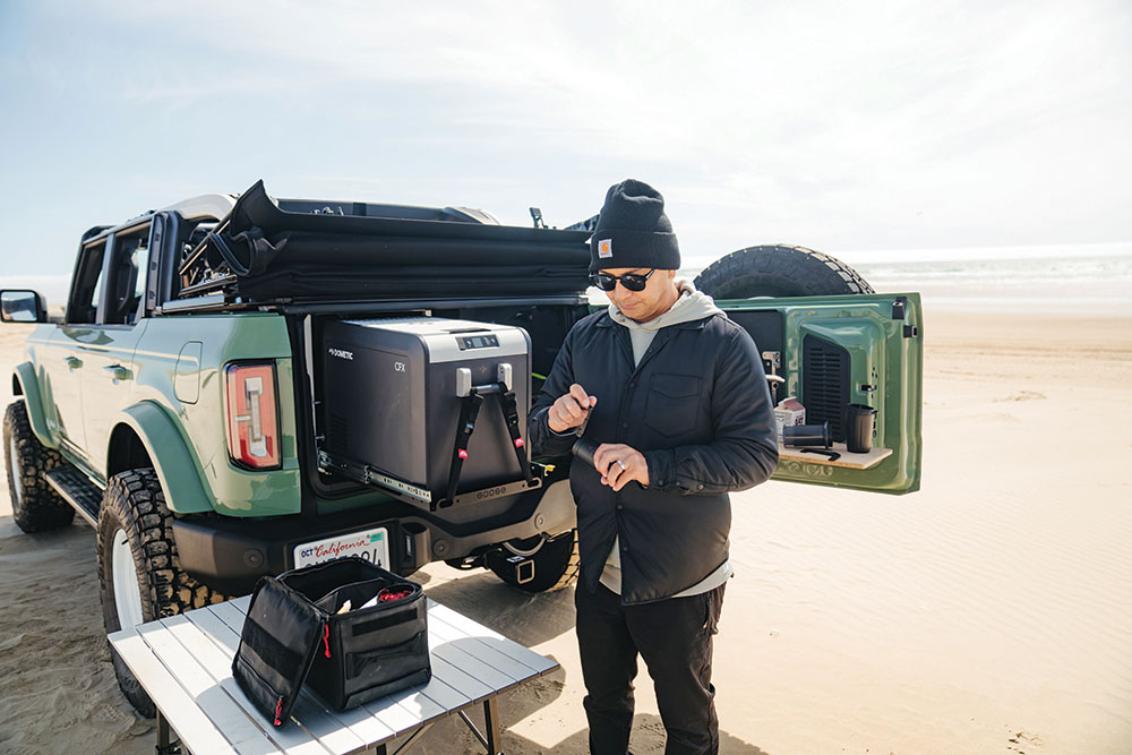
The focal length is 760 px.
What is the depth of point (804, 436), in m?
3.484
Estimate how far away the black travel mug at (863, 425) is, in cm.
342.0
